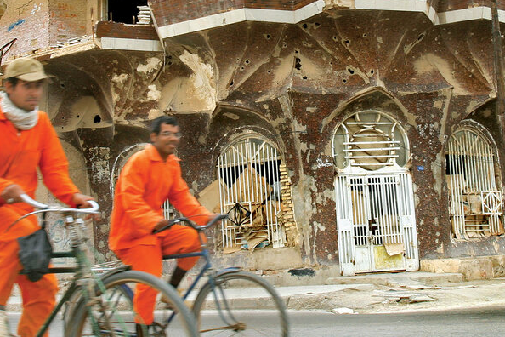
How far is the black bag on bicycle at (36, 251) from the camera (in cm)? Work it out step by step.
Edges: (33, 232), (38, 280)
Actual size ≈ 22.9 cm
Size in the image = √((38 − 33)² + (280 − 232)²) = 48 px
Focal length ≈ 740 px
Depth = focal length × actual size ÷ size in the image = 740 × 22.9 ÷ 48 = 353.0 cm
